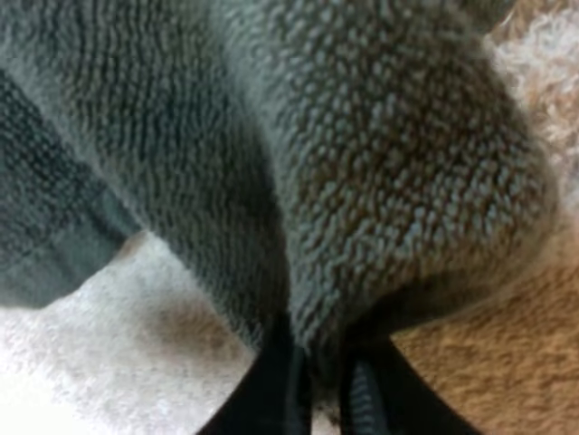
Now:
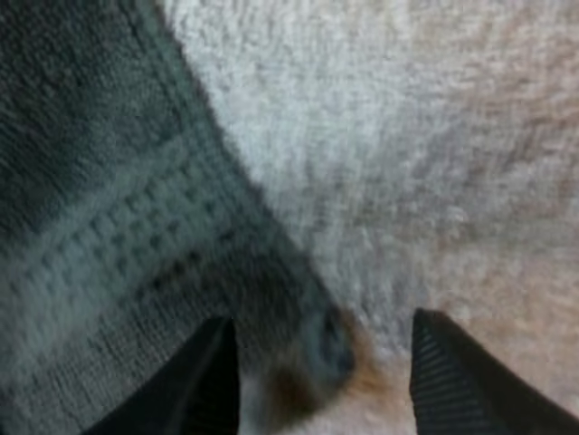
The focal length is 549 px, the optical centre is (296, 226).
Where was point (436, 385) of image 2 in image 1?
on the gripper
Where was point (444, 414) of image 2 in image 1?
on the gripper
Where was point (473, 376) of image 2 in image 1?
on the gripper
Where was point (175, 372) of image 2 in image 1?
on the gripper
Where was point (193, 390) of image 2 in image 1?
on the gripper
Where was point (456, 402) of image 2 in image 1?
on the gripper
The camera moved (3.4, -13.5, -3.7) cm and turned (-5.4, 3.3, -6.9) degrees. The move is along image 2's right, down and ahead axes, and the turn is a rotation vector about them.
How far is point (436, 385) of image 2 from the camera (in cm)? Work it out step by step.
Same point in image 1: it moves with the camera, so can't triangulate
Depth by eye: about 10.5 cm
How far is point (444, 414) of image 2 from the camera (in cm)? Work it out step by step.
Same point in image 1: it moves with the camera, so can't triangulate
Depth by eye: about 10.2 cm
